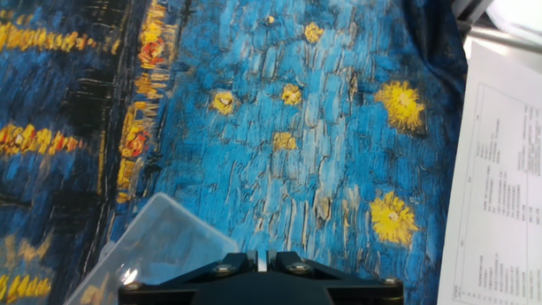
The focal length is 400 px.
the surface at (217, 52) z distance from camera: 42.2 cm
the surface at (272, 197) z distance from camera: 37.8 cm
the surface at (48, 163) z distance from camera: 37.0 cm
